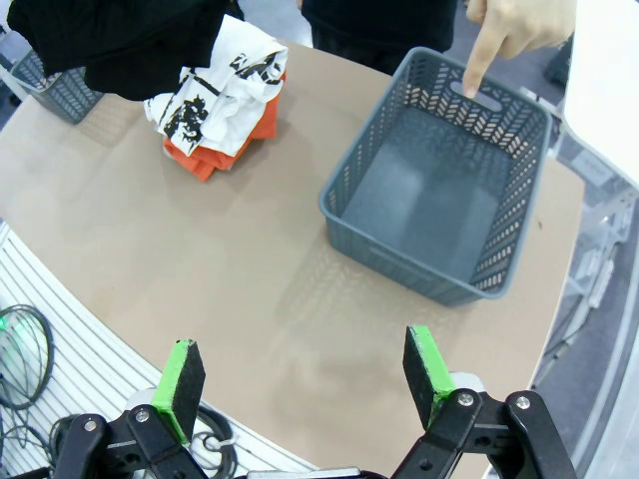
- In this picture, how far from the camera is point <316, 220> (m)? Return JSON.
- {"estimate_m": 0.507}
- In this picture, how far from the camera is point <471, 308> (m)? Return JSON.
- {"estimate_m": 0.461}
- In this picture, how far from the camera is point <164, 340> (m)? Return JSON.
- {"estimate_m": 0.459}
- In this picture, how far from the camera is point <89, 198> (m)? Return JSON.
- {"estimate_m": 0.533}
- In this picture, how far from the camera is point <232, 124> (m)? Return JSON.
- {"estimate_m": 0.453}
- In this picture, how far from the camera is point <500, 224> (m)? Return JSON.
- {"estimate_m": 0.454}
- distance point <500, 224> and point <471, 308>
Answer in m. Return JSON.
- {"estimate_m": 0.123}
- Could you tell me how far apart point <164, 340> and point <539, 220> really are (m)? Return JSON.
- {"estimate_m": 0.587}
